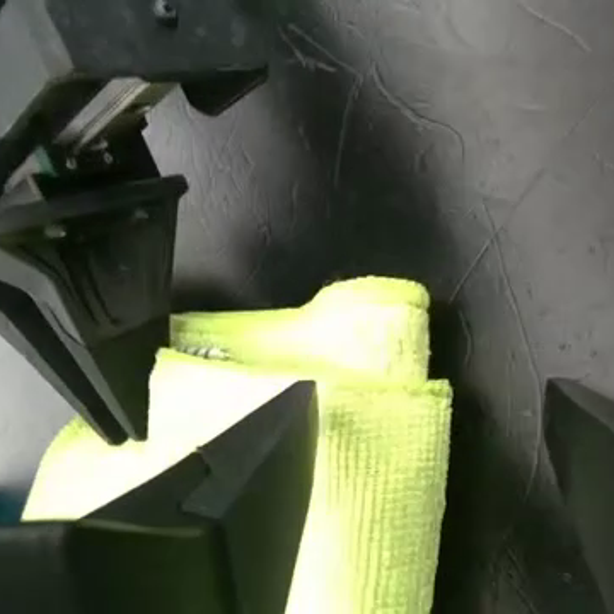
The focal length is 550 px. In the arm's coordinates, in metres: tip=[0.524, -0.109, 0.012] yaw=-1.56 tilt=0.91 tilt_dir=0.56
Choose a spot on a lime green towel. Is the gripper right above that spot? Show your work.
Lime green towel: pixel (348, 341)
Where the gripper would land: (443, 412)
Gap right in the picture ≈ -0.020 m
Gap up in the picture ≈ 0.017 m
Picture right, in the arm's axes = (cos(yaw), sin(yaw)) = (cos(-1.56), sin(-1.56)) = (0.011, -1.000)
Picture up, in the arm's axes = (-sin(yaw), cos(yaw)) = (1.000, 0.011)
Move = gap right * picture right + gap up * picture up = -0.020 * (0.011, -1.000) + 0.017 * (1.000, 0.011) = (0.017, 0.020) m
New position = tip + move = (0.524, -0.109) + (0.017, 0.020) = (0.541, -0.089) m
Distance to move = sqrt(0.017^2 + 0.020^2) = 0.026 m
Lined up (within 0.02 m)? 0.026 >= 0.02, so no
